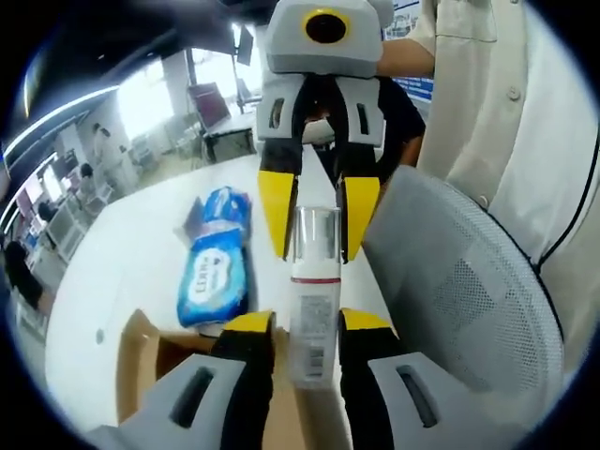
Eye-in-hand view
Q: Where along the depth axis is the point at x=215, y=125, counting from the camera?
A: Roughly 76.7 centimetres.
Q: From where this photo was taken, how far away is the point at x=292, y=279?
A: Roughly 10.0 centimetres.
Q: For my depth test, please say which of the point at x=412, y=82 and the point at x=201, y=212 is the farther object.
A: The point at x=412, y=82.
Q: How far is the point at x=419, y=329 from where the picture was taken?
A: Roughly 23.3 centimetres.
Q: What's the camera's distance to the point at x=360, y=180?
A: Roughly 10.5 centimetres.
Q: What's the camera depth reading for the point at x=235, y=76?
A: Roughly 137.4 centimetres.
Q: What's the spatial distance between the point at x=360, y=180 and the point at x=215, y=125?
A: Roughly 91.3 centimetres.
